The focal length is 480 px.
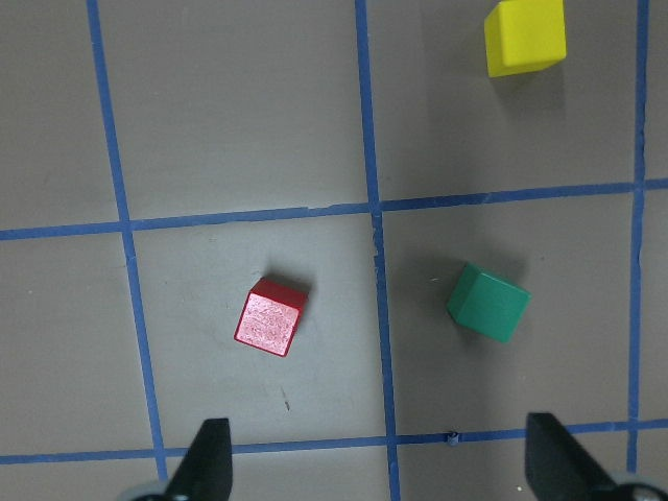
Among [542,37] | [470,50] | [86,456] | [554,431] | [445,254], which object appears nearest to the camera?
[554,431]

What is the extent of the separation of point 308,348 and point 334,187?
6.00 inches

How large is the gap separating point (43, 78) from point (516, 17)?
38.3cm

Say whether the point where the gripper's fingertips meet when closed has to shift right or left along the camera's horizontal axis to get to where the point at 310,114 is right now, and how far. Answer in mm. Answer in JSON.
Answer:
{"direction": "left", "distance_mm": 35}

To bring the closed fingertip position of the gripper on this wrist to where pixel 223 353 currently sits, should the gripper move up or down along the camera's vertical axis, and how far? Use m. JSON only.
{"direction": "down", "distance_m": 0.040}

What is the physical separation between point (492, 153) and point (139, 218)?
12.30 inches

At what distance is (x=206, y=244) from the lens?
1.421ft

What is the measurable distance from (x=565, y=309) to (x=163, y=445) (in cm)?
40.7

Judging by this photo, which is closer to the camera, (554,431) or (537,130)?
(554,431)

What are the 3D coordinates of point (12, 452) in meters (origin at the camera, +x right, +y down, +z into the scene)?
(-0.331, 0.206, 0.486)

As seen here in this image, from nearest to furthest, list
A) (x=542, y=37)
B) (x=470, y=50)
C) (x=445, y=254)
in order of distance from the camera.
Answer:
(x=542, y=37) < (x=470, y=50) < (x=445, y=254)

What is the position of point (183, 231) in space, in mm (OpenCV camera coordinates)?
(-139, -16, 431)

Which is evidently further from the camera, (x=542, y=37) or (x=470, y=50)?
(x=470, y=50)

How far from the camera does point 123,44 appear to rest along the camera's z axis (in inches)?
15.64

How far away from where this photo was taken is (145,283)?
17.43 inches

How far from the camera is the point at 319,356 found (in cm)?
45.4

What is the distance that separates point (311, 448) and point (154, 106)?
0.348 m

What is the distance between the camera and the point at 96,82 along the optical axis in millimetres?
404

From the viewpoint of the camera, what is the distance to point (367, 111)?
40.3cm

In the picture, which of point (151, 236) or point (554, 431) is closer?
point (554, 431)

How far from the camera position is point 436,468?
18.76 inches

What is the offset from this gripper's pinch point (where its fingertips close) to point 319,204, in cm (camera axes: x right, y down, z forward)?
(-2.8, -9.8, 26.1)

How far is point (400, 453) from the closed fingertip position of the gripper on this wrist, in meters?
0.348

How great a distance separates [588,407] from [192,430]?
38.2cm

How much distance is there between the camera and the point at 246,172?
0.418 metres

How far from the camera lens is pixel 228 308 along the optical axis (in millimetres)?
446

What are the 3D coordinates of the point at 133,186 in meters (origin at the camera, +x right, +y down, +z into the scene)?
(-0.180, -0.056, 0.423)
